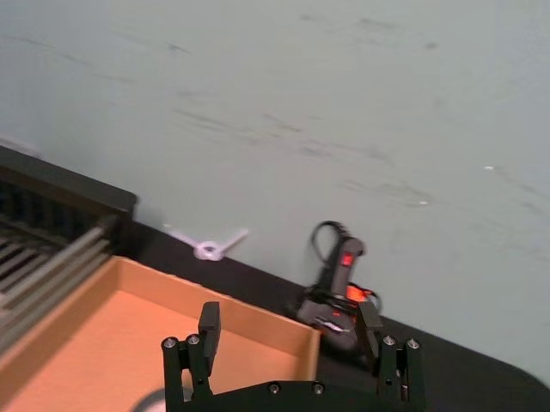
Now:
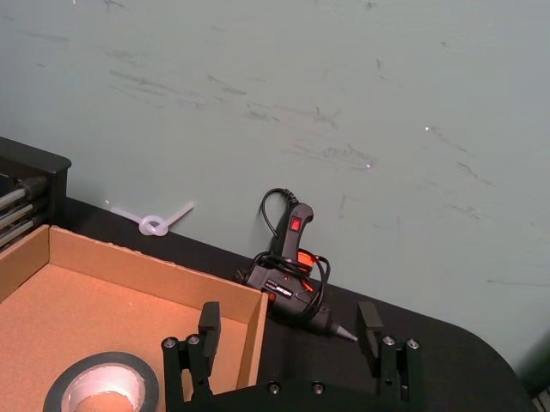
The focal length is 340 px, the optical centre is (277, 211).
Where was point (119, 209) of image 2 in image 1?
[178, 232]
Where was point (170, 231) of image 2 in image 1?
[225, 256]
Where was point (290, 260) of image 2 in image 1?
[339, 296]
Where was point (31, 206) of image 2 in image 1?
[107, 241]
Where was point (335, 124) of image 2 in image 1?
[390, 162]
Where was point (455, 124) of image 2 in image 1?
[521, 163]
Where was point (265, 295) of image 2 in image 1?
[315, 330]
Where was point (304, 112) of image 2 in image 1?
[359, 150]
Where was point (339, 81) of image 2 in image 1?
[395, 120]
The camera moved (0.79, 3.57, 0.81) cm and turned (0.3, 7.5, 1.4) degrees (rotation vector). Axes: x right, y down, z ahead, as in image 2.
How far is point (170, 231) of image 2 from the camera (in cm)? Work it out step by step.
In image 1: (225, 256)
Lens distortion: small
Without the rotation = (225, 256) rotated by (-0.3, -7.5, -1.4) degrees = (179, 261)
Parallax in y = 261 - 231 = 30 px
Pixels from centre = 261 - 211 = 50 px
Depth = (focal length × move down - pixels from centre × move ahead) / parallax = (340 × 3.57 - 50 × 0.81) / 30 = (1213.8 - 40.5) / 30 = 1173.3 / 30 = 39.1 cm
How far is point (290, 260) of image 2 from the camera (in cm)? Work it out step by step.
In image 1: (339, 296)
Lens distortion: small
Without the rotation = (339, 296) rotated by (-0.3, -7.5, -1.4) degrees = (296, 296)
Parallax in y = 296 - 260 = 36 px
Pixels from centre = 296 - 211 = 85 px
Depth = (focal length × move down - pixels from centre × move ahead) / parallax = (340 × 3.57 - 85 × 0.81) / 36 = (1213.8 - 68.85) / 36 = 1144.95 / 36 = 31.8 cm
